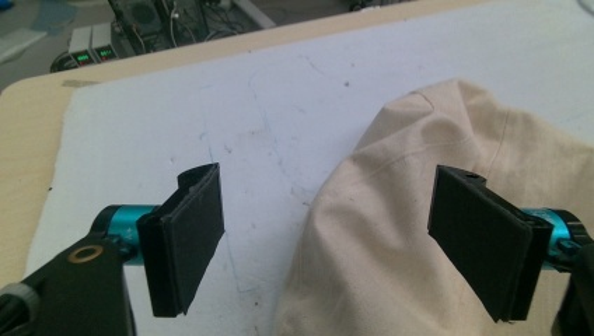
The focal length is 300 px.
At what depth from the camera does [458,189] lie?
0.087 m

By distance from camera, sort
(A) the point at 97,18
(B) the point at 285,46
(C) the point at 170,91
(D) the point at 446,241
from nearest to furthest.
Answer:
(D) the point at 446,241, (C) the point at 170,91, (B) the point at 285,46, (A) the point at 97,18

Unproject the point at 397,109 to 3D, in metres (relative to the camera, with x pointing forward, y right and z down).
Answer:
(0.202, 0.068, -0.038)

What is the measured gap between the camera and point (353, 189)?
6.41 inches

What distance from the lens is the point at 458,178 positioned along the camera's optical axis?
0.287 ft

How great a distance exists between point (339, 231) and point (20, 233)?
0.815 feet

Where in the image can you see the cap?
(433, 216)

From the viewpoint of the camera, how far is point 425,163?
0.553ft

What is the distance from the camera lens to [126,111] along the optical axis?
0.291m

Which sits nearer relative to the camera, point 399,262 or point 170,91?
point 399,262

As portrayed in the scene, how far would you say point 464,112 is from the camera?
20.7 cm

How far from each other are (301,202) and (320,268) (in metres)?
0.078

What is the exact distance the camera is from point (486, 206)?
0.076m

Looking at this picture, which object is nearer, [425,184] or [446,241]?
[446,241]

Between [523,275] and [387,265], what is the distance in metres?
0.087

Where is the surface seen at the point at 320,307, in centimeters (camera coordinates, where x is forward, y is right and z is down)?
(14.6, 1.2, 6.8)

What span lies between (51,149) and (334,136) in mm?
268

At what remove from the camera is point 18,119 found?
316 millimetres
